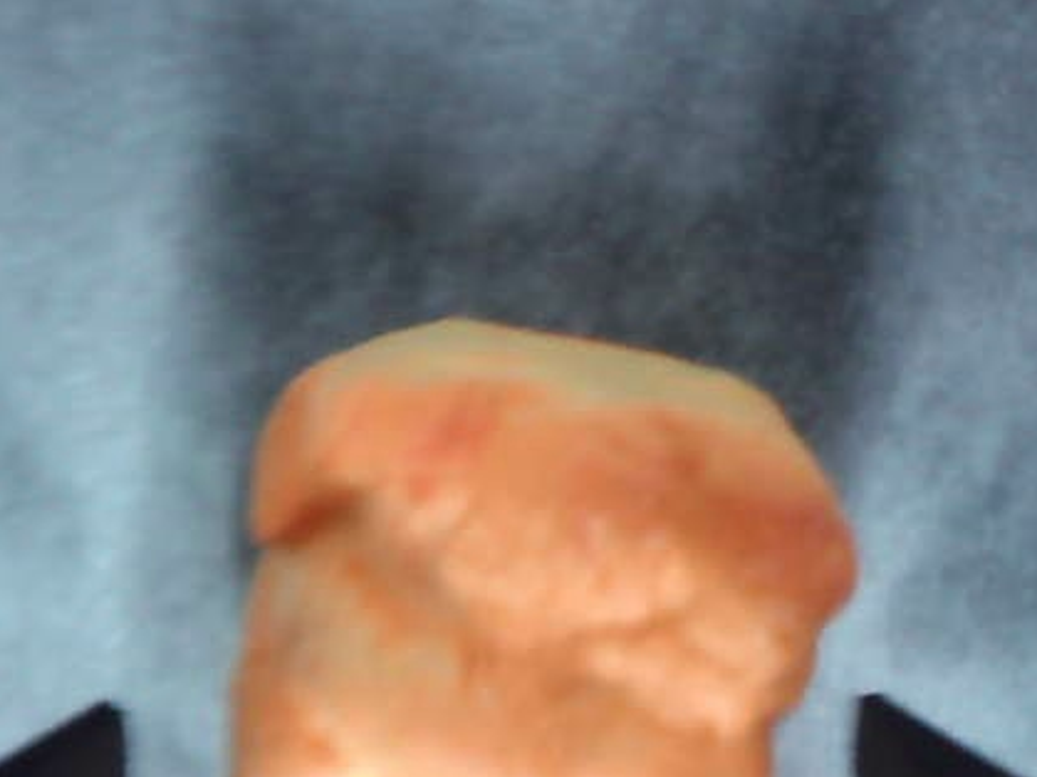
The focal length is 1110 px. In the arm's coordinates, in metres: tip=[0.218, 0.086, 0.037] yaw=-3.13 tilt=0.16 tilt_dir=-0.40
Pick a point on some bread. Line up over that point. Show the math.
Bread: at (530, 718)
Spot straight below the gripper: (496, 734)
Error right in the image ~ 0.006 m
Error up in the image ~ 0.019 m
Image right, in the arm's axes = (cos(yaw), sin(yaw)) = (cos(-3.13), sin(-3.13)) = (-1.000, -0.012)
Image up, in the arm's axes = (-sin(yaw), cos(yaw)) = (0.012, -1.000)
Move = error right * image right + error up * image up = 0.006 * (-1.000, -0.012) + 0.019 * (0.012, -1.000) = (-0.006, -0.019) m
Goal = tip + move = (0.218, 0.086) + (-0.006, -0.019) = (0.212, 0.067) m
Length of the move = sqrt((-0.006)**2 + (-0.019)**2) = 0.01992 m
Lined up to begin with (within 0.02 m)? 0.01992 < 0.02, so yes
